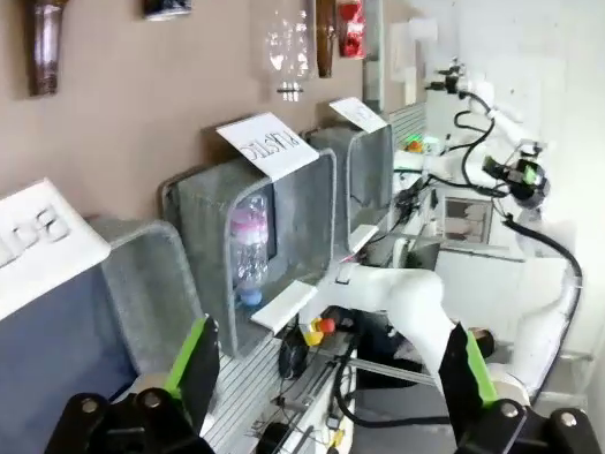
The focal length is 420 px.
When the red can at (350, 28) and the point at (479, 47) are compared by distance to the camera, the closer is the red can at (350, 28).
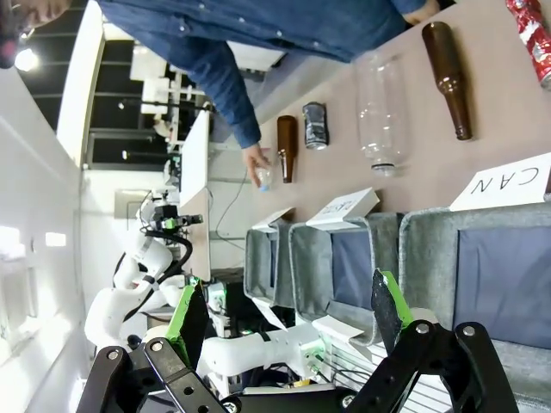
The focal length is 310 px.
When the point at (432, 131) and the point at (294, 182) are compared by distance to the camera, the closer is the point at (432, 131).
